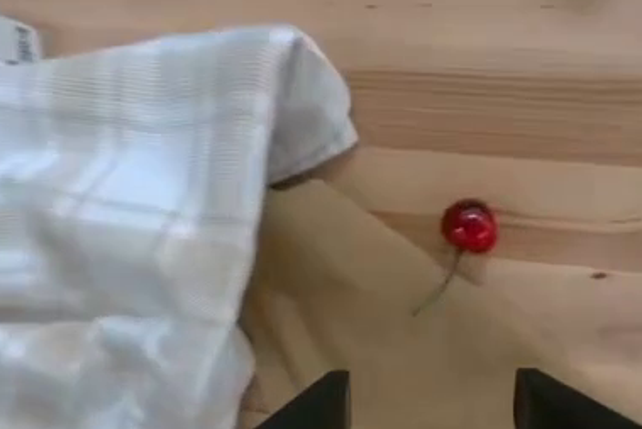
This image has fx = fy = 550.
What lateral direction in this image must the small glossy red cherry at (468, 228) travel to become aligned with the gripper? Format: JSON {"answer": "left"}
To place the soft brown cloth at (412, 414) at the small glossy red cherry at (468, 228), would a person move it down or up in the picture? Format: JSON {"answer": "up"}
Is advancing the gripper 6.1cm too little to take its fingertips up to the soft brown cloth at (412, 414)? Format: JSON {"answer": true}
